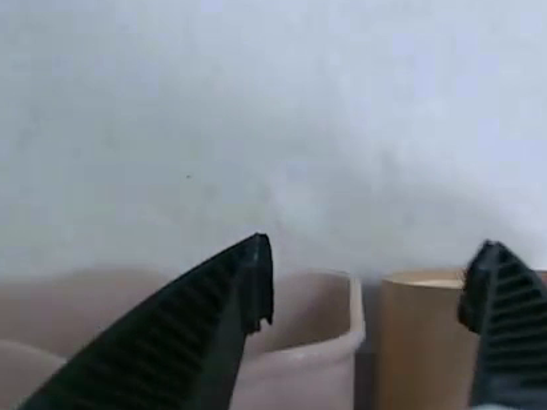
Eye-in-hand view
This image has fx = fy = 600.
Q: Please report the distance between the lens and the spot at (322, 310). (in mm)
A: 177mm
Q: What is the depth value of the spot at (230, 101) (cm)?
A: 17.9cm
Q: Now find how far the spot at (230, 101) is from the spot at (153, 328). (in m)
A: 0.091m
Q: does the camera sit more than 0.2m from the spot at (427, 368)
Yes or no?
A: No
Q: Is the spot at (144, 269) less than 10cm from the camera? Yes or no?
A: No
